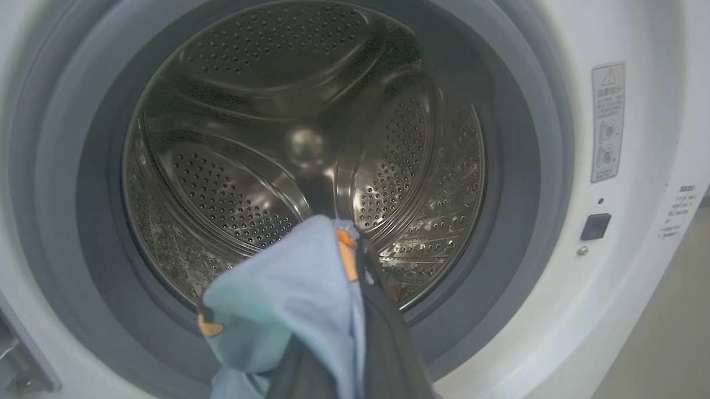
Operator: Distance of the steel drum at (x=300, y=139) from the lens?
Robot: Around 493 millimetres.
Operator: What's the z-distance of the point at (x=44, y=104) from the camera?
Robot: Around 115 millimetres.
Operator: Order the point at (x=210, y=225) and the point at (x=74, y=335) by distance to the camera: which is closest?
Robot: The point at (x=74, y=335).
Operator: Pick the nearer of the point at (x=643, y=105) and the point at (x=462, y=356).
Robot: The point at (x=643, y=105).
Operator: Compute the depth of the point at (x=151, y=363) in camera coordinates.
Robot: Around 174 millimetres.
